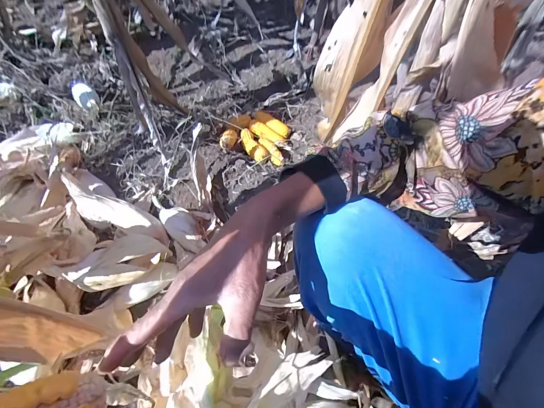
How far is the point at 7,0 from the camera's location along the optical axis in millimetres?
1160

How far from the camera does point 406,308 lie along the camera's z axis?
0.287 meters

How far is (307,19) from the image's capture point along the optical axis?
140.7 centimetres

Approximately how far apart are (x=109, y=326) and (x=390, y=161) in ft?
1.157

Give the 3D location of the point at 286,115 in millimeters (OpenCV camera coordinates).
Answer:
(49, -304, 938)

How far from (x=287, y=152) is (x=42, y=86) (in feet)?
2.643

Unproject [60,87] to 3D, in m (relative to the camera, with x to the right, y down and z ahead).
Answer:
(-0.691, -0.378, 0.888)

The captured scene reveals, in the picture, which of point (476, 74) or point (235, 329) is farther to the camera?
point (476, 74)

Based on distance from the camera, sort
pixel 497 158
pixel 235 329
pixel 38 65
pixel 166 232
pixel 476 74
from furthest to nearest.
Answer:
pixel 38 65 → pixel 166 232 → pixel 476 74 → pixel 497 158 → pixel 235 329

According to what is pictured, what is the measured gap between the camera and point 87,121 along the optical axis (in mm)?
785

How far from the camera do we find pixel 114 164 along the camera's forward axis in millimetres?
758

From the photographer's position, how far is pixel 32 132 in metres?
0.792

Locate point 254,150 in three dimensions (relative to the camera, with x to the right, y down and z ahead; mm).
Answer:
(-55, -163, 832)

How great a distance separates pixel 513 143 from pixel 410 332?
20.6 cm

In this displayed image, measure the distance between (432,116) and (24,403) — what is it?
371 millimetres

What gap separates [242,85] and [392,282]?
0.928m

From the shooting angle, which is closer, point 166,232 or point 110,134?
point 166,232

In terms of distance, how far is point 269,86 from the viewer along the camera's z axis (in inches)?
39.53

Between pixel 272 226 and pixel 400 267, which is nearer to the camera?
pixel 272 226

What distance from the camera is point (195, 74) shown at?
1.034 metres

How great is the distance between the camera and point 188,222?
66.0 centimetres

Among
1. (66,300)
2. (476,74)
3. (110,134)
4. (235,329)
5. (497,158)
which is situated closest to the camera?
(235,329)

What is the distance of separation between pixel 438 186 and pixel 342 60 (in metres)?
0.220
